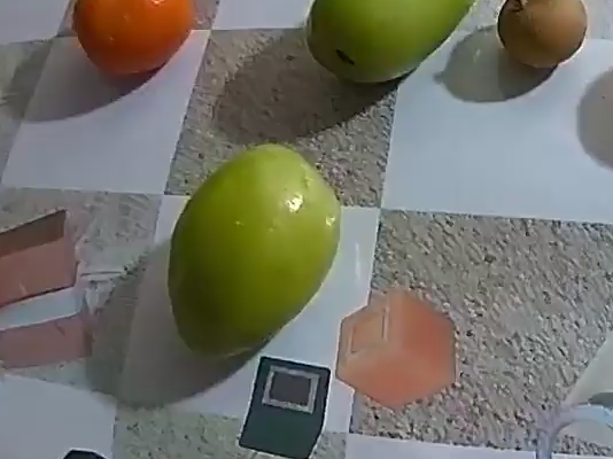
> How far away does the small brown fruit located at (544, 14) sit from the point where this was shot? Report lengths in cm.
about 18.3 cm
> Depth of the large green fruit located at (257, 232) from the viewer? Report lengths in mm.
about 157 mm
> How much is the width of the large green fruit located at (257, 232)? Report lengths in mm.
about 49 mm
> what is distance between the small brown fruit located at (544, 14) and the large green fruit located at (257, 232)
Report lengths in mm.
about 97 mm
